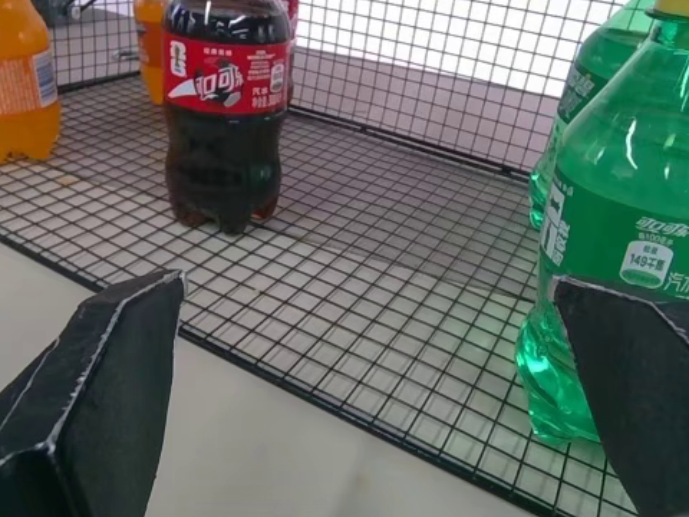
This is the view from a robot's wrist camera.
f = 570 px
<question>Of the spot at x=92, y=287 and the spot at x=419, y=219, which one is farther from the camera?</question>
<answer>My answer is the spot at x=419, y=219.</answer>
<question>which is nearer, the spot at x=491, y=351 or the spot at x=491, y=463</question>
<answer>The spot at x=491, y=463, I think.</answer>
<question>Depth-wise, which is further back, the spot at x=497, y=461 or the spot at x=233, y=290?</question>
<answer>I think the spot at x=233, y=290.</answer>
